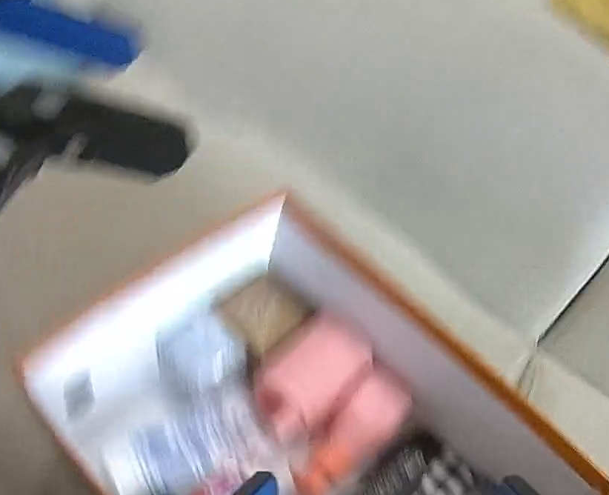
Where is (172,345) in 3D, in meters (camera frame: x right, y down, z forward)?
(-0.104, 0.072, 0.417)

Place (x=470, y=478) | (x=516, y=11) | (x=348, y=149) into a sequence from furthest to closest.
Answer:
(x=348, y=149) > (x=516, y=11) > (x=470, y=478)

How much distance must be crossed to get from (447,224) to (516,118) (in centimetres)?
13.6

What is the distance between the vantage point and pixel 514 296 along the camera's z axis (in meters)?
0.538

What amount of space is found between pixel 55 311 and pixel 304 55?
0.391 meters

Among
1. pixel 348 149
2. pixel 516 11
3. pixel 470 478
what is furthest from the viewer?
pixel 348 149

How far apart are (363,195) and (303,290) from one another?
222 millimetres

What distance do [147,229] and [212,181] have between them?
0.109 meters

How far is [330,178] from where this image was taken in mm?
658

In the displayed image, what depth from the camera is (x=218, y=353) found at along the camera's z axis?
425mm

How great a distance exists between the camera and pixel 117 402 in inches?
15.95

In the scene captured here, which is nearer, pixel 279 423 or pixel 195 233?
pixel 279 423

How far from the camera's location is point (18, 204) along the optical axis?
0.577 meters

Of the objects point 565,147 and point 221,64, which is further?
point 221,64

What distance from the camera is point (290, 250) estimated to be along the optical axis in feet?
1.432

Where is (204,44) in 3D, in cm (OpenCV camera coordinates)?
(-14.7, -28.8, 73.8)

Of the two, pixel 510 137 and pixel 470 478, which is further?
pixel 510 137

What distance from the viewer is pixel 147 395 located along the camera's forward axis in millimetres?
419

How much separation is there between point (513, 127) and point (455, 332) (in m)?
0.229

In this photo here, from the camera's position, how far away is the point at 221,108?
0.742 metres

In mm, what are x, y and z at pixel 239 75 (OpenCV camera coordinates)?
(-90, -228, 708)

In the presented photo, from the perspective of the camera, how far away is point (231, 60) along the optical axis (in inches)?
27.96

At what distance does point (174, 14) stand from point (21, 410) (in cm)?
58.9
